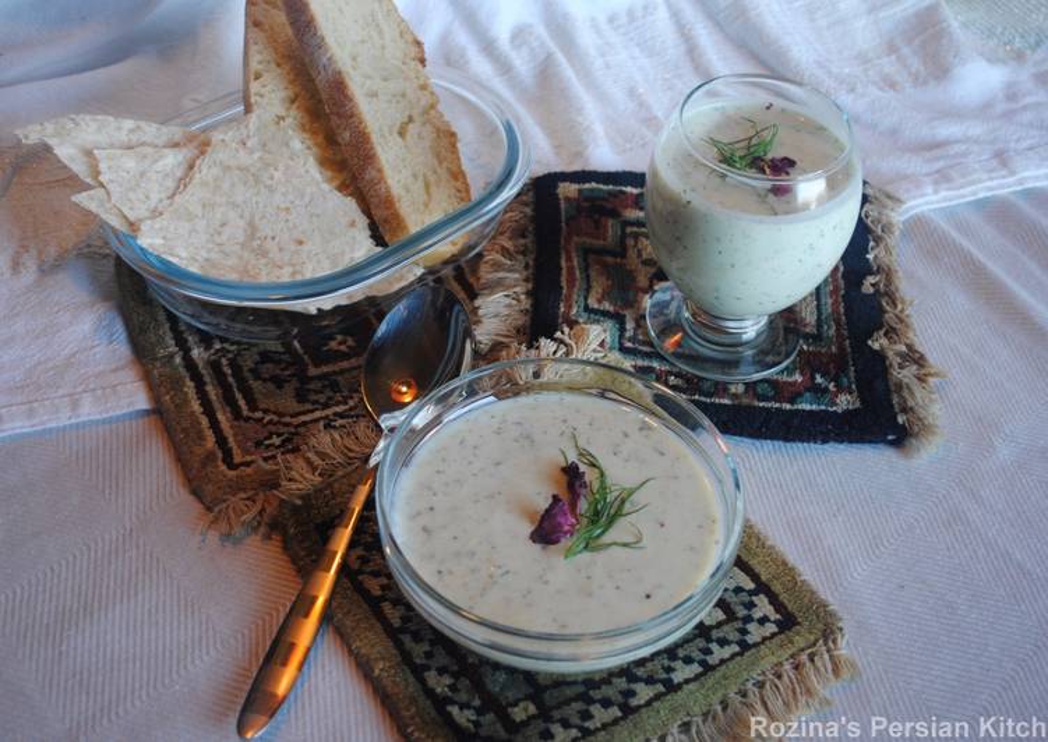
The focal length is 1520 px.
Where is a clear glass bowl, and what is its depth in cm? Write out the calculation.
Position in the image: (362, 278)
Edges: (173, 311), (529, 152)
Span in pixels = √((529 − 173)² + (311 − 152)²) = 390 px
Real span ≈ 17.3 cm
Depth = focal length × real span ÷ span in pixels = 1520 × 17.3 ÷ 390 = 67.4 cm
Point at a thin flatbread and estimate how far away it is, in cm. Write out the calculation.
Position in the image: (258, 211)
Edges: (144, 222), (364, 219)
Span in pixels = √((364 − 144)² + (222 − 219)²) = 220 px
Real span ≈ 9.8 cm
Depth = focal length × real span ÷ span in pixels = 1520 × 9.8 ÷ 220 = 67.7 cm
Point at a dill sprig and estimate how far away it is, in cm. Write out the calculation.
Position in the image: (602, 509)
Edges: (590, 451), (603, 550)
Span in pixels = √((603 − 590)² + (550 − 451)²) = 100 px
Real span ≈ 3.7 cm
Depth = focal length × real span ÷ span in pixels = 1520 × 3.7 ÷ 100 = 56.2 cm
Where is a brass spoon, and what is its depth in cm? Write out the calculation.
Position in the image: (388, 389)
Edges: (250, 737), (443, 289)
Span in pixels = √((443 − 250)² + (737 − 289)²) = 488 px
Real span ≈ 20.9 cm
Depth = focal length × real span ÷ span in pixels = 1520 × 20.9 ÷ 488 = 65.1 cm
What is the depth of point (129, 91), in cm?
84.5
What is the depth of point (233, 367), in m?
0.676
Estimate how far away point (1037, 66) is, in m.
0.862
